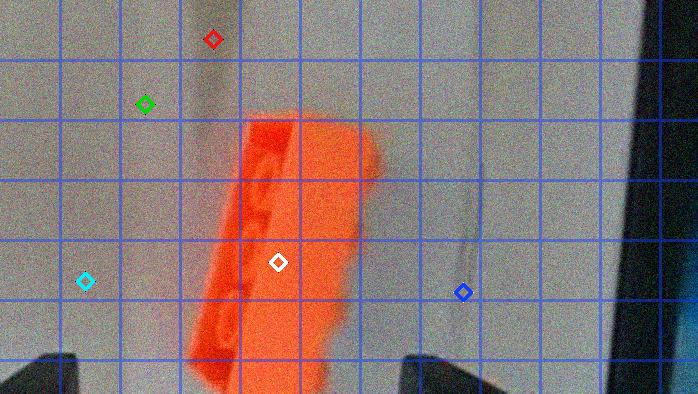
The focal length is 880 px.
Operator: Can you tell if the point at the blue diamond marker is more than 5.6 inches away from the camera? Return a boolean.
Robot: true
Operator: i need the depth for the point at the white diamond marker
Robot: ~7.2 inches
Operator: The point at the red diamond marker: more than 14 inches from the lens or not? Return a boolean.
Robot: false
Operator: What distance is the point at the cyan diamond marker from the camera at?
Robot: ~7.8 inches
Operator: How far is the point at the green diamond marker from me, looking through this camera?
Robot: ~8.0 inches
